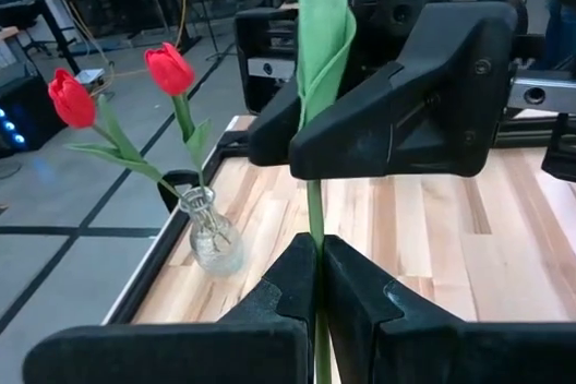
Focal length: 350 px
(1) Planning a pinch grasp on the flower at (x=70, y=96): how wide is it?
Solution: roughly 1.2 inches
